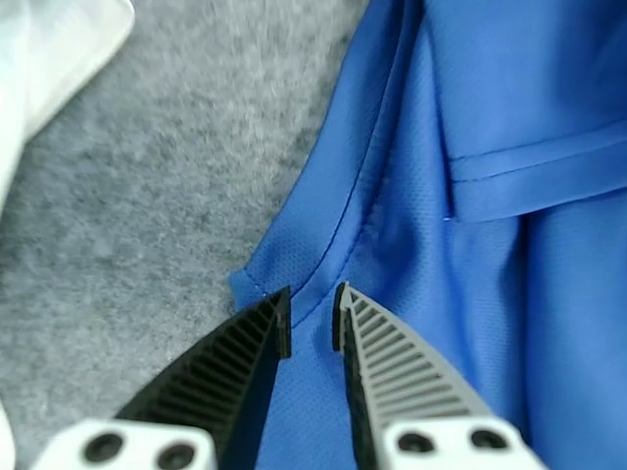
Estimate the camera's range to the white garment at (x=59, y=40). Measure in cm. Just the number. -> 12.9
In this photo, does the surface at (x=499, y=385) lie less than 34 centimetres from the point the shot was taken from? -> yes
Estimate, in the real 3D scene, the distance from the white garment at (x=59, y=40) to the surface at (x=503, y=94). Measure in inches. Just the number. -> 5.1
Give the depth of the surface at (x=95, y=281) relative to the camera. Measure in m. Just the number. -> 0.140
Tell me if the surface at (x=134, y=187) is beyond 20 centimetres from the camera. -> no
